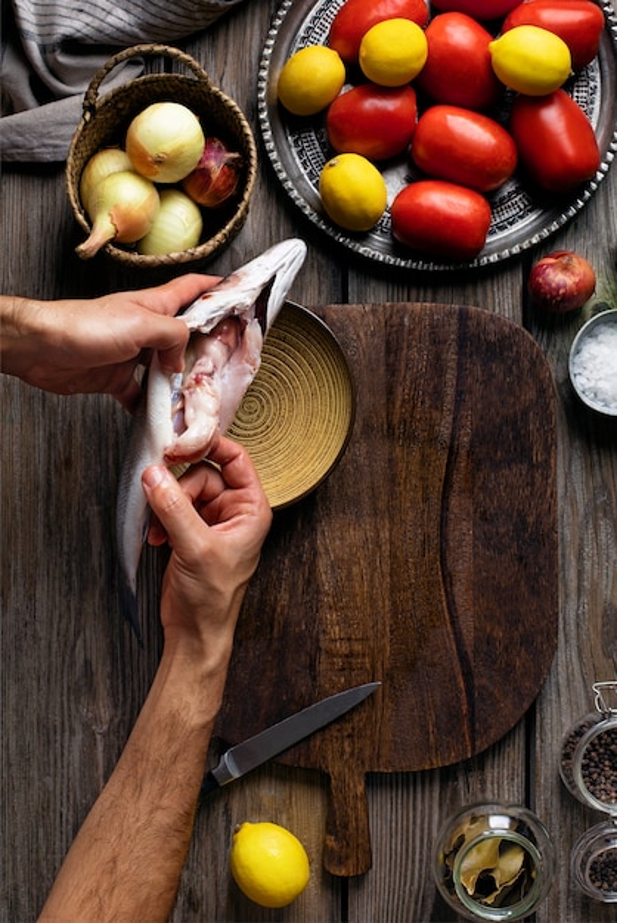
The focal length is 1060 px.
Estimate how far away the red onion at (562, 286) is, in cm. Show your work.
Edges: (528, 282), (596, 282)
True size ≈ 8.1 cm
Apparent size = 596 - 528 = 68 px
Depth = focal length * true size / apparent size = 1060 * 8.1 / 68 = 126.3 cm
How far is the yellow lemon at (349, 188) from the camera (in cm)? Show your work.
Edges: (352, 153), (352, 232)
True size ≈ 9.3 cm
Apparent size = 232 - 153 = 79 px
Depth = focal length * true size / apparent size = 1060 * 9.3 / 79 = 124.8 cm
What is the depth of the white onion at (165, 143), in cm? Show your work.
Edges: (165, 102), (165, 184)
True size ≈ 9.3 cm
Apparent size = 184 - 102 = 82 px
Depth = focal length * true size / apparent size = 1060 * 9.3 / 82 = 120.2 cm
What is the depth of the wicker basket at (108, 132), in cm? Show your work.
Edges: (162, 43), (162, 269)
True size ≈ 26.2 cm
Apparent size = 269 - 43 = 226 px
Depth = focal length * true size / apparent size = 1060 * 26.2 / 226 = 122.9 cm
